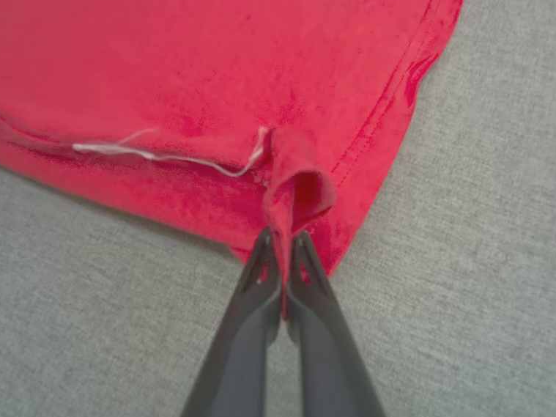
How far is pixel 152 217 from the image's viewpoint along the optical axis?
148 mm

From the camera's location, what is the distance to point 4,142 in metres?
0.165

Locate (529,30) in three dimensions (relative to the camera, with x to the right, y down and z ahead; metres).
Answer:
(0.125, -0.088, 0.177)

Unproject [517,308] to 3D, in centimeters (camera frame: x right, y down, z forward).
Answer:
(8.6, 3.6, 13.0)

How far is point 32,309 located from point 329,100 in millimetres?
153

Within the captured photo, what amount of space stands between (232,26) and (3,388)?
0.189m

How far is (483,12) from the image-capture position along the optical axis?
0.182 meters

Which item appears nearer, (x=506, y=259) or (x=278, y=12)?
(x=506, y=259)

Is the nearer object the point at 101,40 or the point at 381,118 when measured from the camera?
the point at 381,118

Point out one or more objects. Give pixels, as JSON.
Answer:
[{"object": "thin white strand", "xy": [152, 153]}]

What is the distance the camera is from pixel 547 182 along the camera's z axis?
5.73 inches

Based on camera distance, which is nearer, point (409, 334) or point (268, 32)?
point (409, 334)

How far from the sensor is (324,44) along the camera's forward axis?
0.557 ft

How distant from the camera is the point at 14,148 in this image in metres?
0.164

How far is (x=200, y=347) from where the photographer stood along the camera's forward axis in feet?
0.442

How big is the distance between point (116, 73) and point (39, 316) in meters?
0.116

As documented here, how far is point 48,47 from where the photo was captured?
0.183m

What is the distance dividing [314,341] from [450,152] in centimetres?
11.6
